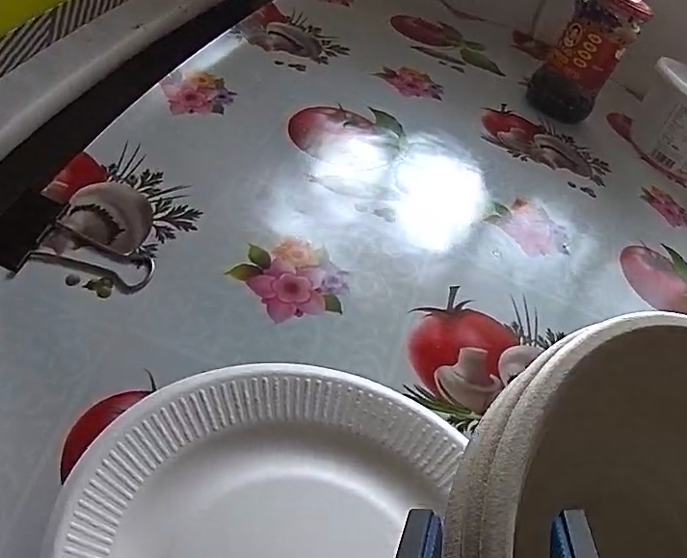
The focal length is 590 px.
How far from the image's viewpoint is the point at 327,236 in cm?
32.5

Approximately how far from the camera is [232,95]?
400mm

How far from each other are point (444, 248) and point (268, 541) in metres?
0.200

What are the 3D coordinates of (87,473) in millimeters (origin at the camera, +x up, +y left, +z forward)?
(-61, 91, 182)

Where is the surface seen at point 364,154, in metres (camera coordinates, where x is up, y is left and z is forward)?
(0.082, -0.012, 0.385)

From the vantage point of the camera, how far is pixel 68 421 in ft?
0.723

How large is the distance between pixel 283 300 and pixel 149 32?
0.321 meters

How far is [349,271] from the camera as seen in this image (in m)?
0.311

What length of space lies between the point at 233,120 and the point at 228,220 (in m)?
0.097

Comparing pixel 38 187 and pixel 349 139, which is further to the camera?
pixel 349 139

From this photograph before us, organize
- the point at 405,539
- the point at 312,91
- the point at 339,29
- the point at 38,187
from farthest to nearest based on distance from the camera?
1. the point at 339,29
2. the point at 312,91
3. the point at 38,187
4. the point at 405,539

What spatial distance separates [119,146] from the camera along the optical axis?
33.8cm

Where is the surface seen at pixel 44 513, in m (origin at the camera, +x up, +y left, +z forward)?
(-0.080, 0.119, 0.192)

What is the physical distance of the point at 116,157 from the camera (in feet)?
1.085

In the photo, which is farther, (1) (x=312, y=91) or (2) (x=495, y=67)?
(2) (x=495, y=67)

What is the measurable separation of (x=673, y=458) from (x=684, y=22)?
2.012ft

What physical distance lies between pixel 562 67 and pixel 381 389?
1.285ft

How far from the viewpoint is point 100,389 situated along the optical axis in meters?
0.234

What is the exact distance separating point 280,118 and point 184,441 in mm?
248

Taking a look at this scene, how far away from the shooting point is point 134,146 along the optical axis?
34.1cm

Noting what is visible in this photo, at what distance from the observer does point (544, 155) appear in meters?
0.455

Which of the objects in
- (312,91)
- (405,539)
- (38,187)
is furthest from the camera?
(312,91)

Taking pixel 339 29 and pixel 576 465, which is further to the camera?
pixel 339 29
